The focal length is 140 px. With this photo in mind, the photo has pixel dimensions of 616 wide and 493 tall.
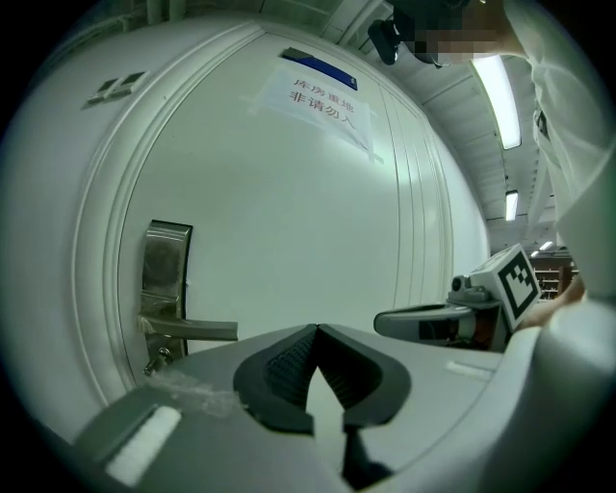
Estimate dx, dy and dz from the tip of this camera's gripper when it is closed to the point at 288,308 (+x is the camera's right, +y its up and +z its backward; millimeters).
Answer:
(-46, -49, -122)

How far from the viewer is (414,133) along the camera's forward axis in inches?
18.38

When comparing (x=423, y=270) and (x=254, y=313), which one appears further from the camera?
(x=423, y=270)

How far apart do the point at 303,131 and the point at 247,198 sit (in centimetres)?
18.6

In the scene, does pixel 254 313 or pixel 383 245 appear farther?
pixel 383 245

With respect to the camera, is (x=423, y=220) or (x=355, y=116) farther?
(x=423, y=220)

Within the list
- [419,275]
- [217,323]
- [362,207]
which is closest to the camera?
[217,323]

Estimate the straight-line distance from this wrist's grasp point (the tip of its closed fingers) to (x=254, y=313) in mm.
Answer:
147

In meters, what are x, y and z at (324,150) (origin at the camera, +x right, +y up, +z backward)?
(0.030, 0.202, -0.268)

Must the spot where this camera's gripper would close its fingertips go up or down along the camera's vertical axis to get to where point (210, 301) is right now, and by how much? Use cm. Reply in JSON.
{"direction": "down", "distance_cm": 2.7}

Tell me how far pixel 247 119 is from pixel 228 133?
4.8 centimetres

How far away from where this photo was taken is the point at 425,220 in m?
0.43

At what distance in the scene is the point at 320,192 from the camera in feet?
0.86

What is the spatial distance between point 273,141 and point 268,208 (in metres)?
0.13

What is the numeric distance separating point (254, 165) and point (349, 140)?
0.24 metres

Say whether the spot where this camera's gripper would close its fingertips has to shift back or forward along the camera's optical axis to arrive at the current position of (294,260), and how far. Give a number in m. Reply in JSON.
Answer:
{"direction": "forward", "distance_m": 0.129}

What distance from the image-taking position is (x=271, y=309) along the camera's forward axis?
22.1 cm

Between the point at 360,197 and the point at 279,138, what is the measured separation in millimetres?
206

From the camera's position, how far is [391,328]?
134 mm

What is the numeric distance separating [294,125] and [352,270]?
0.32 m

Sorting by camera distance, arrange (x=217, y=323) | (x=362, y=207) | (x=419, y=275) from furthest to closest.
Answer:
1. (x=419, y=275)
2. (x=362, y=207)
3. (x=217, y=323)

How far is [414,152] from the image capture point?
43.6 cm

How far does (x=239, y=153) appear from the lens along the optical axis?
0.20 meters

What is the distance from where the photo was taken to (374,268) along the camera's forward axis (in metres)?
0.32

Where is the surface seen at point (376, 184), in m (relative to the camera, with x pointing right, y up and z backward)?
(0.166, 0.159, -0.329)

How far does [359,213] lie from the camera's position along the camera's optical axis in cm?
30.1

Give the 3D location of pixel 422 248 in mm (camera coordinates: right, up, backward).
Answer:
(366, -4, -409)
